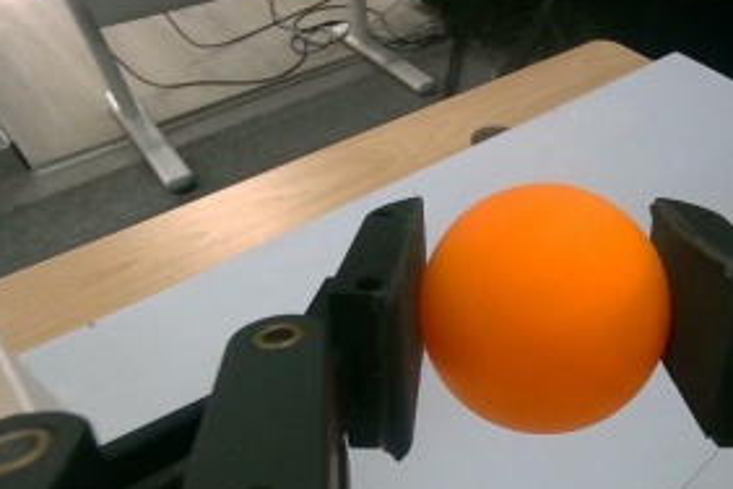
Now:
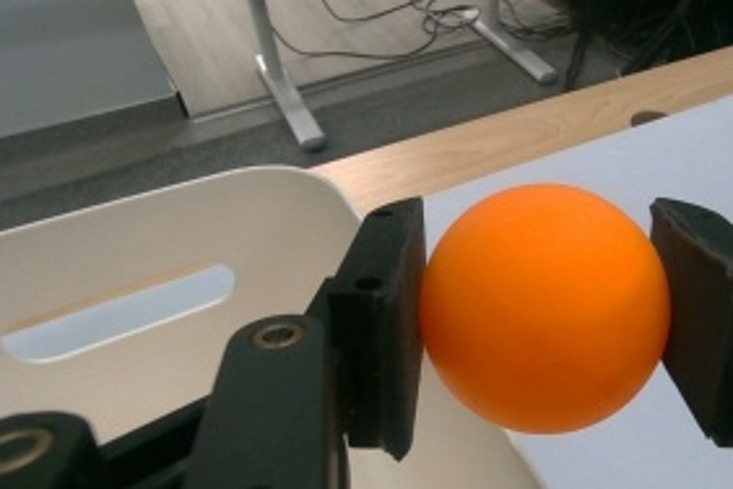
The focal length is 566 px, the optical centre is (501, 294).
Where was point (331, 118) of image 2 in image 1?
[199, 153]
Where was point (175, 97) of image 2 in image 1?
[10, 148]
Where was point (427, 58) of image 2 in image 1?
[299, 79]
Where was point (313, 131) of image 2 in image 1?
[178, 169]
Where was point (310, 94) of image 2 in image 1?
[172, 130]
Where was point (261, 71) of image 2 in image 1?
[113, 110]
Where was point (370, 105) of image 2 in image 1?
[241, 134]
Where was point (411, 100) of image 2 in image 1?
[286, 124]
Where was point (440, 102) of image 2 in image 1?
[317, 124]
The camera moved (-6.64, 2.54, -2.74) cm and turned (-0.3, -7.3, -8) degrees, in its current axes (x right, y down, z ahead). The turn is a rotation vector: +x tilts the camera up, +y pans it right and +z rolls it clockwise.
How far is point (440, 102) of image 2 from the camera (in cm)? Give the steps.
Same point in image 1: (317, 124)
Lens distortion: small
With the camera's turn undone = (317, 124) rotated by (0.3, 7.3, 8) degrees = (418, 107)
Parallax in x = 418 - 440 = -22 px
Pixels from centre = 418 - 501 = -83 px
Depth = (focal length * move right - pixels from centre * move ahead) / parallax = (566 * (-6.64) - (-83) * (-2.74)) / (-22) = (-3758.24 - 227.42) / (-22) = -3985.66 / (-22) = 181.2 cm
